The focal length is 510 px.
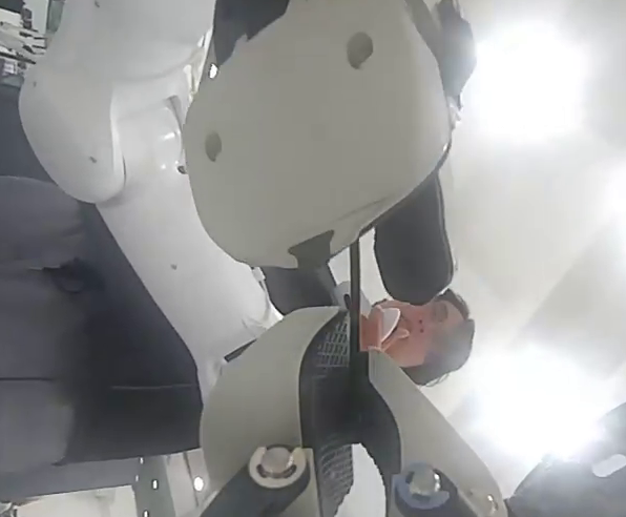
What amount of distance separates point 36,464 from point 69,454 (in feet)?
0.14

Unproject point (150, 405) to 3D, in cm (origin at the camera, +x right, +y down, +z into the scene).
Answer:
(-23.5, 20.9, 71.8)

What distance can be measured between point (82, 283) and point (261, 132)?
668mm

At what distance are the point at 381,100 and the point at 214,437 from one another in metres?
0.08

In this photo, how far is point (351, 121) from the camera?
0.367 feet

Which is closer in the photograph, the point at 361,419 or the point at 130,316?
the point at 361,419

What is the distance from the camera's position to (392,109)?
4.22 inches

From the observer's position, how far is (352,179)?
0.11m

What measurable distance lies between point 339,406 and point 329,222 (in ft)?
0.14

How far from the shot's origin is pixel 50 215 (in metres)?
0.76

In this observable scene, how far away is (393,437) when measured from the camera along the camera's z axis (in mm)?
99

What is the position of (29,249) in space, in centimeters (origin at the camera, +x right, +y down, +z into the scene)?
(-39.0, -1.1, 73.1)

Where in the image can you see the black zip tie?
[355, 284]

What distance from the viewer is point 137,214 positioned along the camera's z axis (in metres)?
0.43

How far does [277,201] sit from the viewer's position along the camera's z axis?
12.4 cm

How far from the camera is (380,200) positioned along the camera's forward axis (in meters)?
0.11
